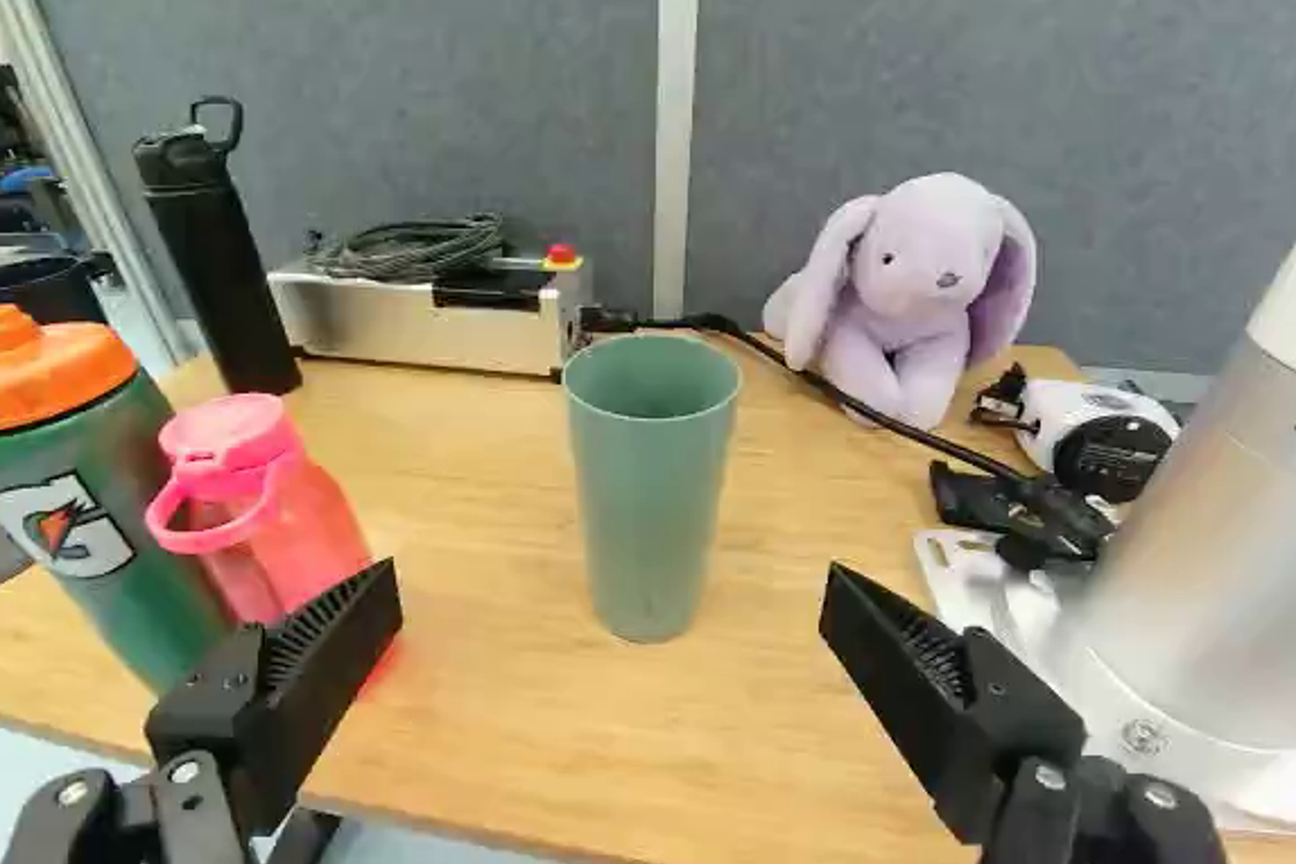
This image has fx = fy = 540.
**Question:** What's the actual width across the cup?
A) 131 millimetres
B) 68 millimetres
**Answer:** B)

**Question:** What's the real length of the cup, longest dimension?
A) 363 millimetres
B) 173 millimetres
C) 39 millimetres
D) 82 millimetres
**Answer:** B)

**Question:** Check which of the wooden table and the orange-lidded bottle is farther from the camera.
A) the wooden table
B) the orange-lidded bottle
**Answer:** A)

